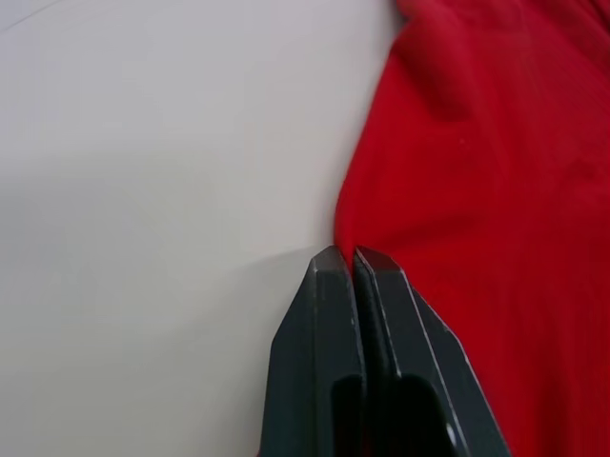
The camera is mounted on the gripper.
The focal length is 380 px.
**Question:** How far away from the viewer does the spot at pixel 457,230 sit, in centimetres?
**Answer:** 11.2

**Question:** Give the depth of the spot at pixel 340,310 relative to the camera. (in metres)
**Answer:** 0.065

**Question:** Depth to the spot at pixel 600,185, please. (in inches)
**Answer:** 5.3

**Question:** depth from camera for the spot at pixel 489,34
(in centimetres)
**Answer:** 16.3

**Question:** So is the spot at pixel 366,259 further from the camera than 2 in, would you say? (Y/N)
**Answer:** Y

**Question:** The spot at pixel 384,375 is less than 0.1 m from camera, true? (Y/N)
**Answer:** Y

